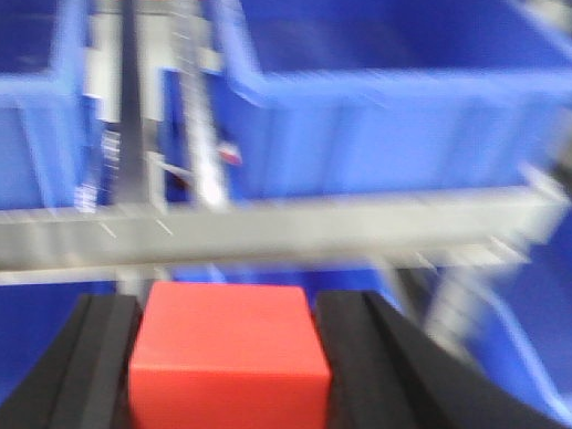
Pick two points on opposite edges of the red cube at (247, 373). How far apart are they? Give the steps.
Physical size ~ 3.3 cm
Endpoints: (130, 373), (329, 373)
Size in pixels = 329 - 130 = 199 px
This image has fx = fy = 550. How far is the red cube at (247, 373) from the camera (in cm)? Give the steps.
Distance from the camera = focal length * physical size / size in pixels = 550 * 3.3 / 199 = 9.1 cm
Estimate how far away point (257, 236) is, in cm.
58.5
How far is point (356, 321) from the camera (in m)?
0.10
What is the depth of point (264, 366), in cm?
9.2
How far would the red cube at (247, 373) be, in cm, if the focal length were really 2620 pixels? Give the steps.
Distance from the camera = focal length * physical size / size in pixels = 2620 * 3.3 / 199 = 43.4 cm
